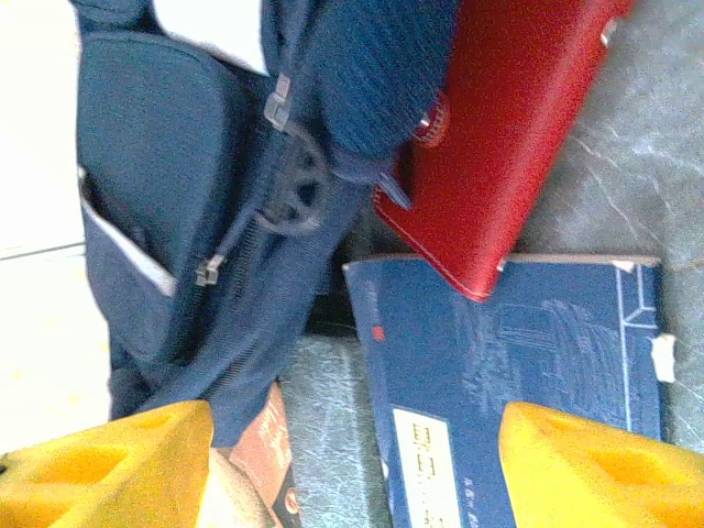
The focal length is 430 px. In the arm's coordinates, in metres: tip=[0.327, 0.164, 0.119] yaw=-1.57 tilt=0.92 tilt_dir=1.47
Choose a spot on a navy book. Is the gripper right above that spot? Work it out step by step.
Navy book: pixel (528, 341)
Where the gripper would land: (564, 309)
Gap right in the picture ≈ -0.010 m
Gap up in the picture ≈ -0.017 m
Picture right, in the arm's axes = (cos(yaw), sin(yaw)) = (cos(-1.57), sin(-1.57)) = (0.001, -1.000)
Picture up, in the arm's axes = (-sin(yaw), cos(yaw)) = (1.000, 0.001)
Move = gap right * picture right + gap up * picture up = -0.010 * (0.001, -1.000) + (-0.017) * (1.000, 0.001) = (-0.017, 0.010) m
Goal = tip + move = (0.327, 0.164) + (-0.017, 0.010) = (0.310, 0.174) m
Distance to move = sqrt((-0.017)^2 + 0.010^2) = 0.01972 m
Lined up (within 0.02 m)? 0.01972 < 0.02, so yes
